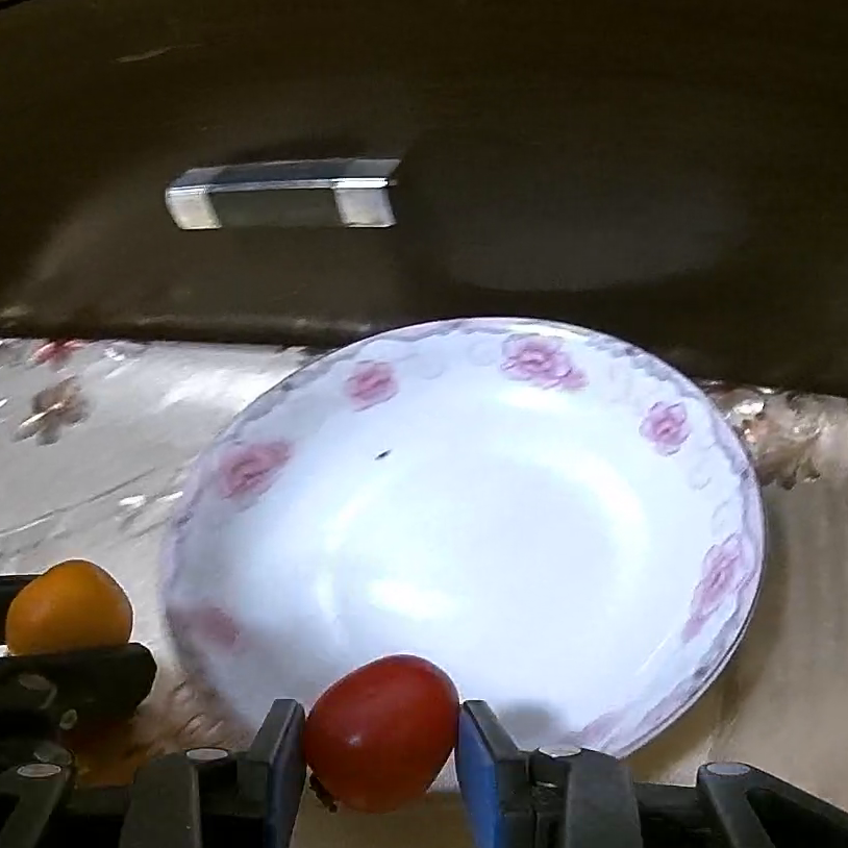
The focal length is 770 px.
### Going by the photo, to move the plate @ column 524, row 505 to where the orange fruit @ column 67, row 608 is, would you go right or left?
left

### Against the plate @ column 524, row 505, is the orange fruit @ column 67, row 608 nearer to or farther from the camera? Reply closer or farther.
closer

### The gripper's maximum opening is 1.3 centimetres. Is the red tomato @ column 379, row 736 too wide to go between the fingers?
yes

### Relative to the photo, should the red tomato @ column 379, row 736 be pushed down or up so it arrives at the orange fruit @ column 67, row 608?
up

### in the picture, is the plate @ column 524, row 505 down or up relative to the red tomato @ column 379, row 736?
up

